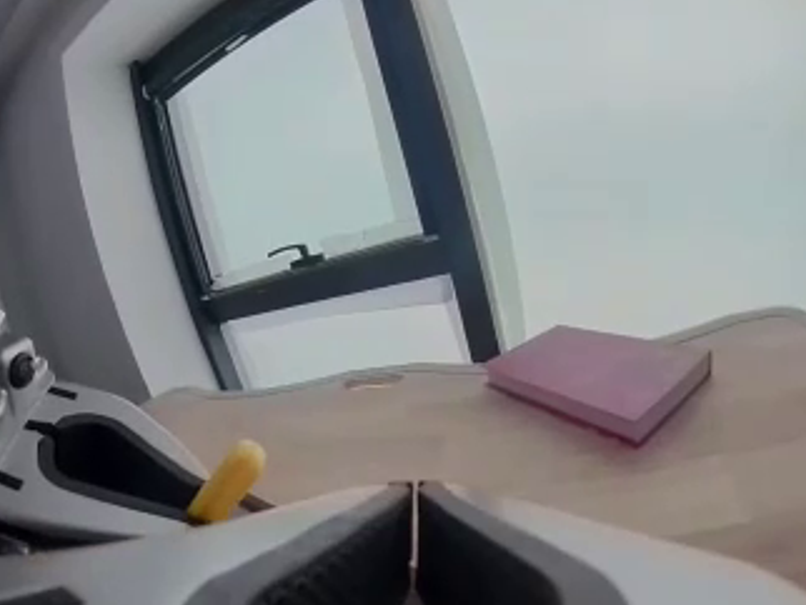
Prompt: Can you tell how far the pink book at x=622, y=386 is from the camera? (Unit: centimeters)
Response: Looks like 36.0 cm.

